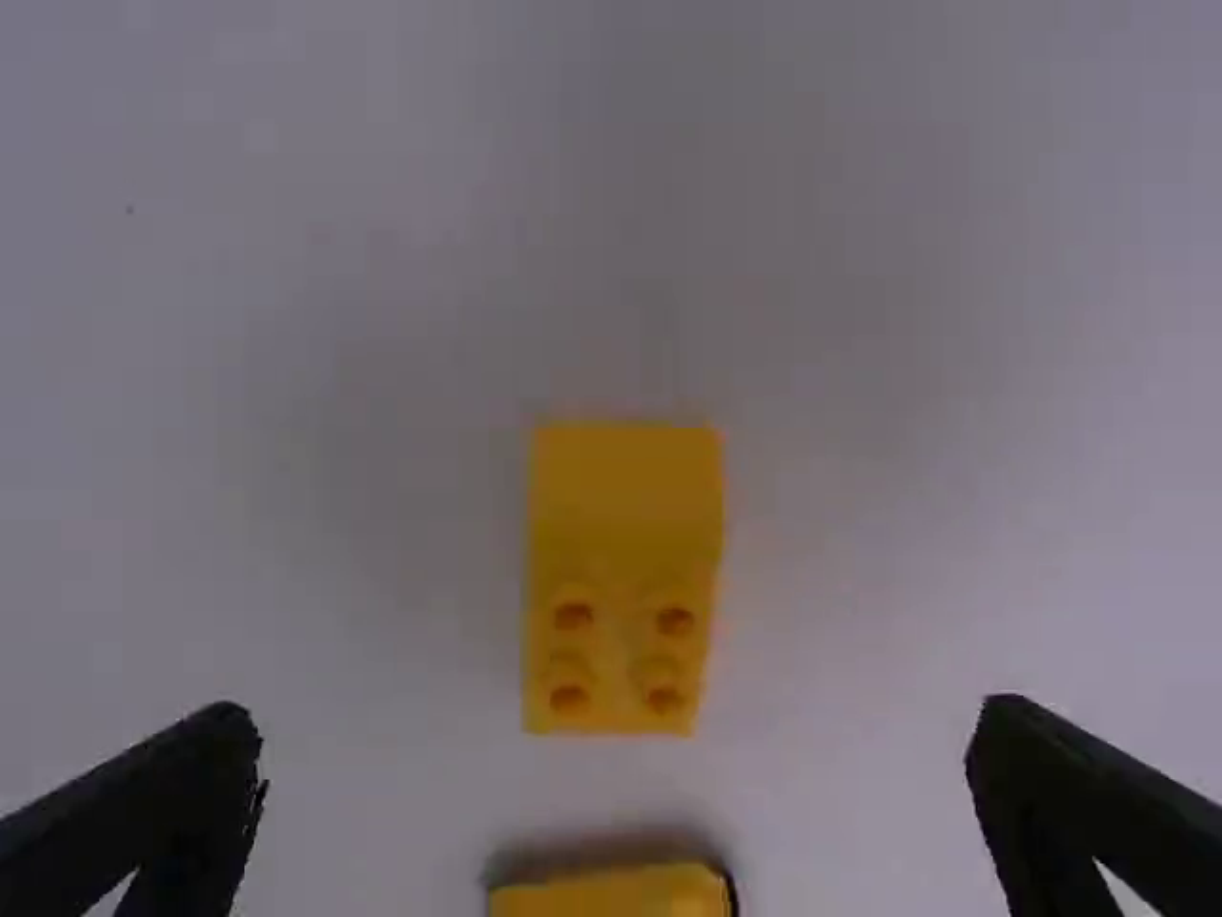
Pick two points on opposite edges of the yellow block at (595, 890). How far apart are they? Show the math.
Physical span ~ 4.9 cm
Edge pixels: (495, 890), (728, 890)
Span in pixels = 728 - 495 = 233 px
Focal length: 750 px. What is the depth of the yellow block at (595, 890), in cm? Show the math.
Depth = focal length * physical span / span in pixels = 750 * 4.9 / 233 = 15.8 cm
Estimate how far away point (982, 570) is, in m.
0.136
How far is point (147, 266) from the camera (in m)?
0.105
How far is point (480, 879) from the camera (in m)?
0.168
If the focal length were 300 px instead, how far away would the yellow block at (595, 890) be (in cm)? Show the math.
Depth = focal length * physical span / span in pixels = 300 * 4.9 / 233 = 6.3 cm
